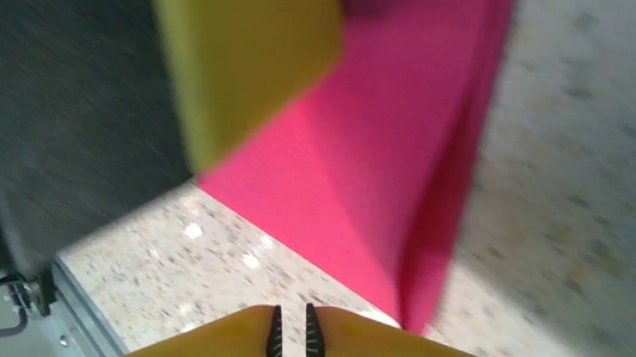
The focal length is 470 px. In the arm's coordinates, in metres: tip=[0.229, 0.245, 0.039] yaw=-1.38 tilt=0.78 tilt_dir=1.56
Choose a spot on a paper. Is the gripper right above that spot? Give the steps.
Paper: pixel (381, 139)
Spot straight below the gripper: (391, 261)
Offset right in the picture ≈ -0.004 m
Offset up in the picture ≈ 0.031 m
Picture right, in the arm's axes = (cos(yaw), sin(yaw)) = (cos(-1.38), sin(-1.38)) = (0.190, -0.982)
Picture up, in the arm's axes = (-sin(yaw), cos(yaw)) = (0.982, 0.190)
Move = offset right × picture right + offset up × picture up = -0.004 × (0.190, -0.982) + 0.031 × (0.982, 0.190) = (0.030, 0.010) m
Goal = tip + move = (0.229, 0.245) + (0.030, 0.010) = (0.259, 0.255) m
Distance to move = √(0.030² + 0.010²) = 0.032 m
Lined up (within 0.02 m)? 0.032 ≥ 0.02, so no
